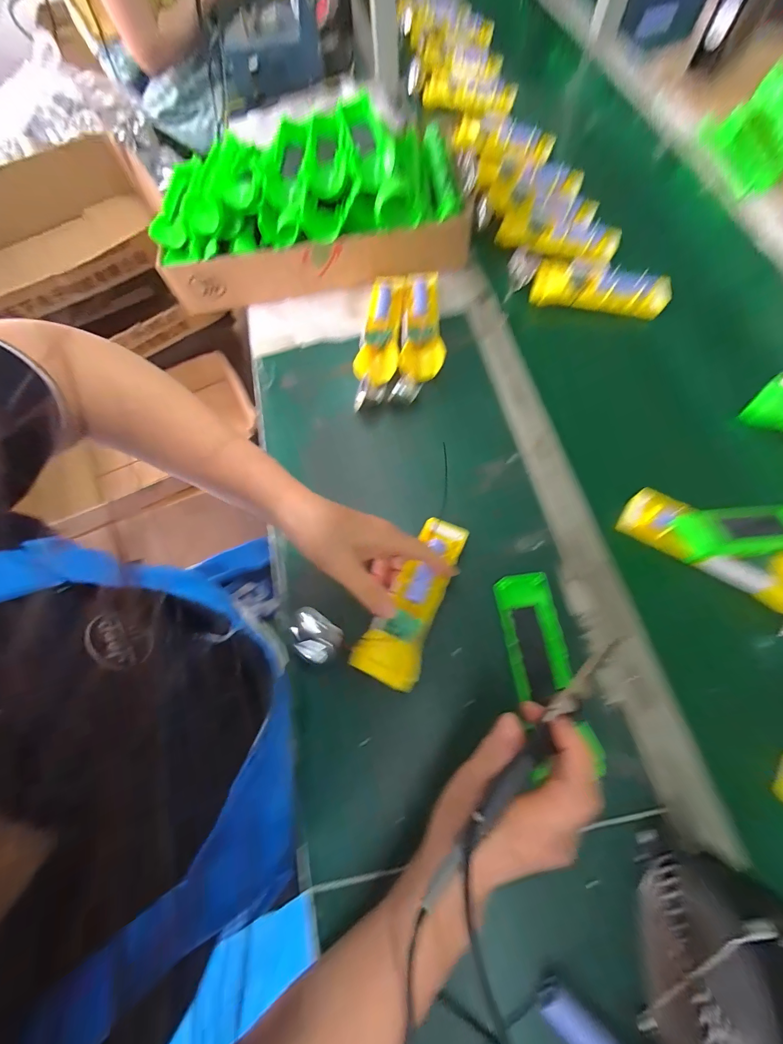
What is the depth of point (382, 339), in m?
0.45
